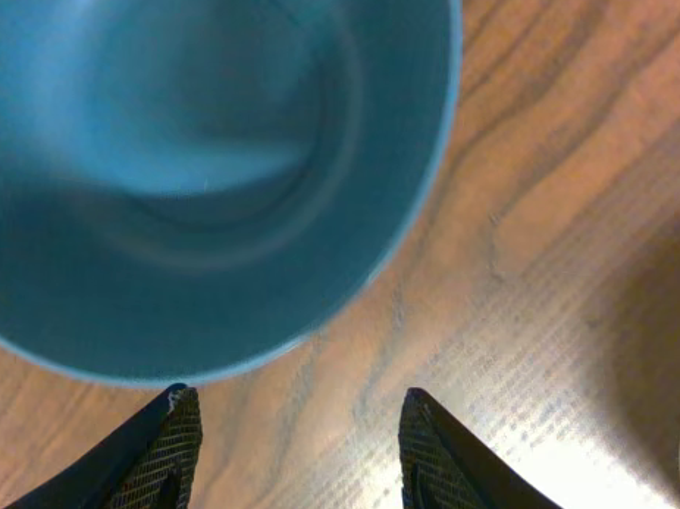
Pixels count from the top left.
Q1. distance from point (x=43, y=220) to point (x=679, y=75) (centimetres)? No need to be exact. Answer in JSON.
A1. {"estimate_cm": 22}

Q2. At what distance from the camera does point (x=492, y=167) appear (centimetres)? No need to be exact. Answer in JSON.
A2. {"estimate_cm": 17}

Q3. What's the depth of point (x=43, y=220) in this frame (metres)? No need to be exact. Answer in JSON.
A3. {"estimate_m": 0.16}

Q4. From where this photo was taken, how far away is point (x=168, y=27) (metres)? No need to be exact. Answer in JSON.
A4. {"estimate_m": 0.17}

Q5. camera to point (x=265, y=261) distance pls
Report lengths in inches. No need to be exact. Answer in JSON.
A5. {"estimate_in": 7}

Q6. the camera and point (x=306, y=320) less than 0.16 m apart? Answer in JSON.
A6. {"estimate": true}

